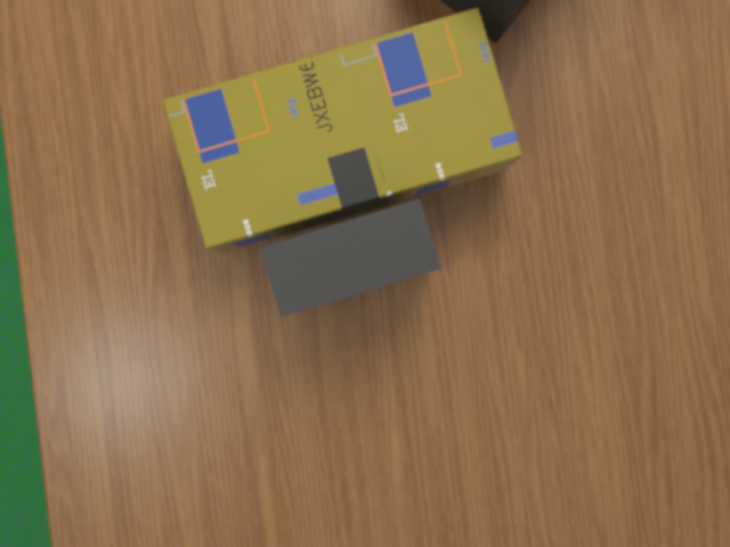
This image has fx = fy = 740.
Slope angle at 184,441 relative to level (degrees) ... 0 degrees
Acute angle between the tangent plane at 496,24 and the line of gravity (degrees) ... 0 degrees
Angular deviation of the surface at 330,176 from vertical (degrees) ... 90 degrees
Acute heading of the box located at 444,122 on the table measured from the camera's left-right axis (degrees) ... 16 degrees
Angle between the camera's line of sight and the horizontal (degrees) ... 89 degrees
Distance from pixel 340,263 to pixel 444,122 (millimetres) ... 88 mm
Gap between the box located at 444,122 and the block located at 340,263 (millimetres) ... 7 mm
